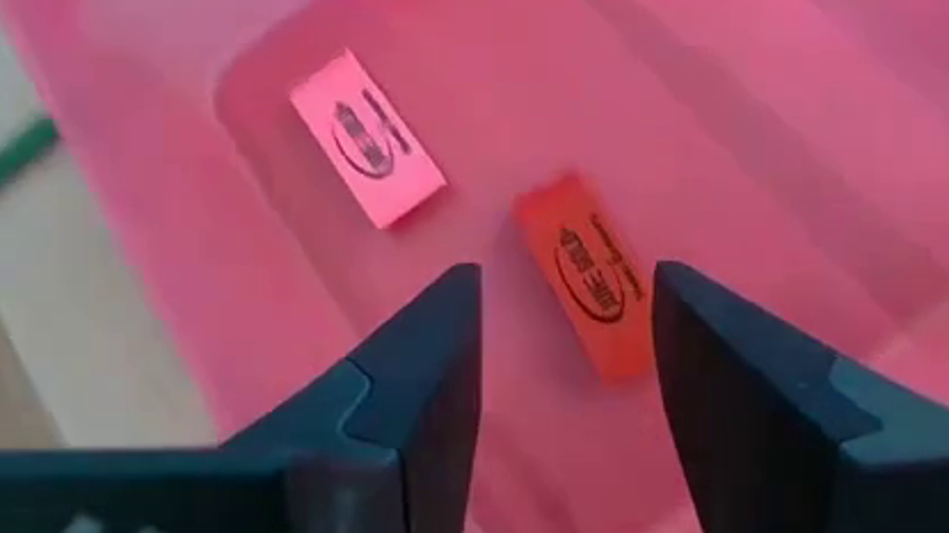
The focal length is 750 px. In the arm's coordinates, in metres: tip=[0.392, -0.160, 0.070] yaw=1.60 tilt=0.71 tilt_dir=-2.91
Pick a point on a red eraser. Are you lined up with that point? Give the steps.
Red eraser: at (586, 277)
Spot straight below the gripper: (601, 343)
Offset right in the picture ≈ -0.004 m
Offset up in the picture ≈ 0.016 m
Picture right, in the arm's axes = (cos(yaw), sin(yaw)) = (cos(1.60), sin(1.60)) = (-0.029, 1.000)
Picture up, in the arm's axes = (-sin(yaw), cos(yaw)) = (-1.000, -0.029)
Move = offset right × picture right + offset up × picture up = -0.004 × (-0.029, 1.000) + 0.016 × (-1.000, -0.029) = (-0.016, -0.004) m
New position = tip + move = (0.392, -0.160) + (-0.016, -0.004) = (0.376, -0.164) m
Length of the move = √((-0.016)² + (-0.004)²) = 0.016 m
Lined up (within 0.02 m)? 0.016 < 0.02, so yes
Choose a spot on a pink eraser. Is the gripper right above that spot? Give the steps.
Pink eraser: at (369, 140)
Spot straight below the gripper: (601, 343)
Offset right in the picture ≈ -0.057 m
Offset up in the picture ≈ 0.053 m
Picture right, in the arm's axes = (cos(yaw), sin(yaw)) = (cos(1.60), sin(1.60)) = (-0.029, 1.000)
Picture up, in the arm's axes = (-sin(yaw), cos(yaw)) = (-1.000, -0.029)
Move = offset right × picture right + offset up × picture up = -0.057 × (-0.029, 1.000) + 0.053 × (-1.000, -0.029) = (-0.051, -0.059) m
New position = tip + move = (0.392, -0.160) + (-0.051, -0.059) = (0.341, -0.219) m
Length of the move = √((-0.051)² + (-0.059)²) = 0.078 m
Lined up (within 0.02 m)? 0.078 ≥ 0.02, so no
